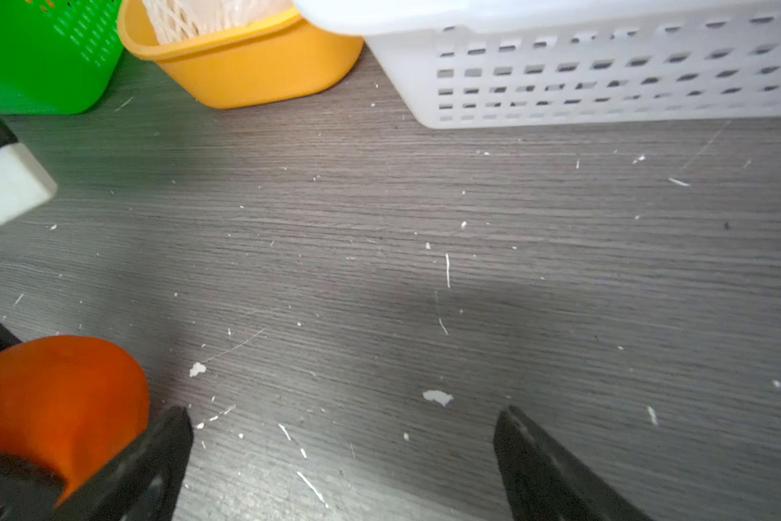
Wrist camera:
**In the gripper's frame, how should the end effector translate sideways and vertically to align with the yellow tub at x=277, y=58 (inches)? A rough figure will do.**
Go 2 inches left and 4 inches up.

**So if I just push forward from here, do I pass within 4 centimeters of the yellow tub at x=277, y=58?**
no

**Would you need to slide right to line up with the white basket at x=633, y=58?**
yes

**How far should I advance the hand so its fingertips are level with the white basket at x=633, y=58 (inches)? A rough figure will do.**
2 inches forward.

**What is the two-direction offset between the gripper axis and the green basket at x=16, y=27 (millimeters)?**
Move 231 millimeters left and 113 millimeters up.

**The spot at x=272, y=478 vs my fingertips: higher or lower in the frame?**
In the frame, the spot at x=272, y=478 appears lower than the fingertips.

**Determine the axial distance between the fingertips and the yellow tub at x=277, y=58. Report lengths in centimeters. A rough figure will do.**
The yellow tub at x=277, y=58 is 15 centimeters ahead.

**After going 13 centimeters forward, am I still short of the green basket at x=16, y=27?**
yes

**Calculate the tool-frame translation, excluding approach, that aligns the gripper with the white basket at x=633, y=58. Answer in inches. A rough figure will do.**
Shift 4 inches right and 4 inches up.

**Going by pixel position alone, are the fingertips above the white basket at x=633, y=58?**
No.

